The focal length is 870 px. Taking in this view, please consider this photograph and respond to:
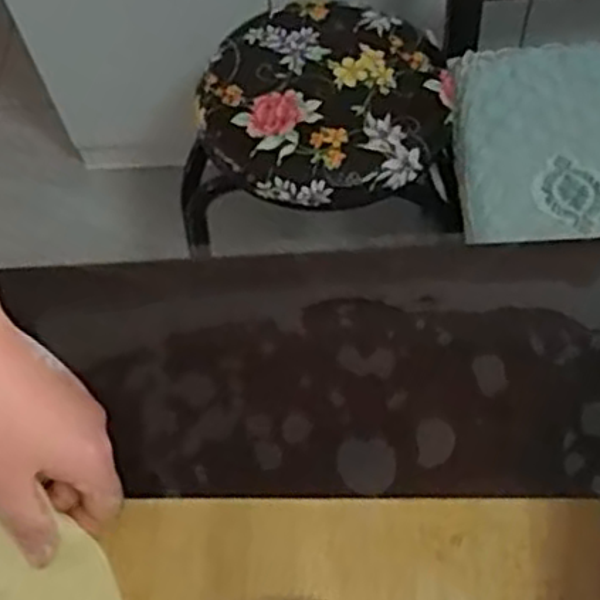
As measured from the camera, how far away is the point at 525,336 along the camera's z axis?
528mm

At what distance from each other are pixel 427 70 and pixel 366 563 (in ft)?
2.233

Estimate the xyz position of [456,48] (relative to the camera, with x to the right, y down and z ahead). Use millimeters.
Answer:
(196, -315, 1062)

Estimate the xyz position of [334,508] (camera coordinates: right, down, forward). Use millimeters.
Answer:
(19, 109, 470)

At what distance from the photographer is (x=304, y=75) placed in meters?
1.004

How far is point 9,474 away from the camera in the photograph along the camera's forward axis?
423 mm

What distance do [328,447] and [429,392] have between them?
2.67 inches

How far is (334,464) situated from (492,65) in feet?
2.237

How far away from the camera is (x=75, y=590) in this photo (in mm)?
455

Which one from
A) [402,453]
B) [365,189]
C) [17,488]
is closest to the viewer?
[17,488]

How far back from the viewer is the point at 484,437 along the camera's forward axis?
505mm

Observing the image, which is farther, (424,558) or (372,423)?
(372,423)

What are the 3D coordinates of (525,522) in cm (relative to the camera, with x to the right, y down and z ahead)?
(11.8, 11.5, 46.1)

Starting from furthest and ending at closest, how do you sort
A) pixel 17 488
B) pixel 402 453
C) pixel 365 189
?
pixel 365 189 → pixel 402 453 → pixel 17 488

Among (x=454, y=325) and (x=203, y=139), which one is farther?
(x=203, y=139)

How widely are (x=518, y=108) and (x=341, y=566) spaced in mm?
720

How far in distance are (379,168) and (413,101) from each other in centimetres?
9.1

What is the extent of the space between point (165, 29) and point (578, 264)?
72.7cm

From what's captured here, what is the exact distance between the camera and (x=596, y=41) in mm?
1049

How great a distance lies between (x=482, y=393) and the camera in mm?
517

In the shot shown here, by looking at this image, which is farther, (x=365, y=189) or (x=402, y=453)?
(x=365, y=189)

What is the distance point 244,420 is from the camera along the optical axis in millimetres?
522

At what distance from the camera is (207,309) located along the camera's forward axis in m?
0.551
